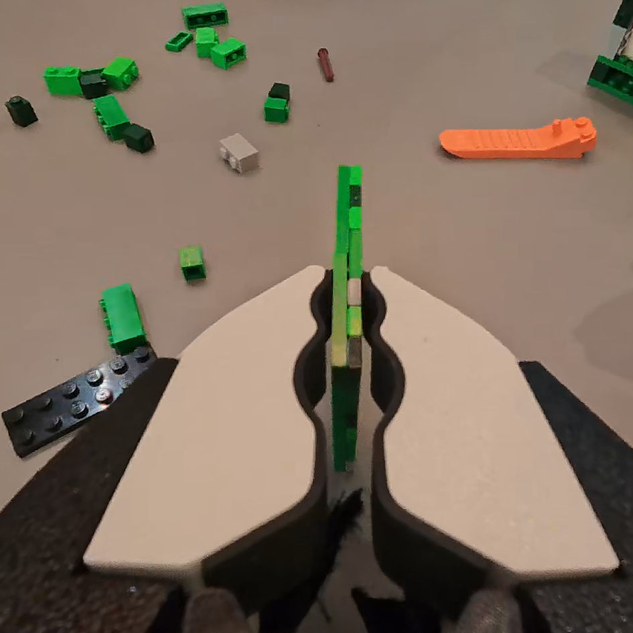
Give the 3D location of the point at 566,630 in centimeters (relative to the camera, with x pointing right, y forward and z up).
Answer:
(2.7, 5.6, -3.3)

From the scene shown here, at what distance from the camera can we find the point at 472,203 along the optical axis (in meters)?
0.233

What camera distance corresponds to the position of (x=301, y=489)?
73mm

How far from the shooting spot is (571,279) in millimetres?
208

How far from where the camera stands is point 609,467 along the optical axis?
2.90 inches

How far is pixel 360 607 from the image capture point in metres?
0.145

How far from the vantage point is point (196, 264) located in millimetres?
202

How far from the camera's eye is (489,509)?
0.069 m

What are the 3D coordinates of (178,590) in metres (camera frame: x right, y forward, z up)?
(-0.015, 0.063, -0.031)

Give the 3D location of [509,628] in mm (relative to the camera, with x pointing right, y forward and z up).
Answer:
(21, 57, -33)

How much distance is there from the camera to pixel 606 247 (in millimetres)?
218

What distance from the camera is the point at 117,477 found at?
76mm
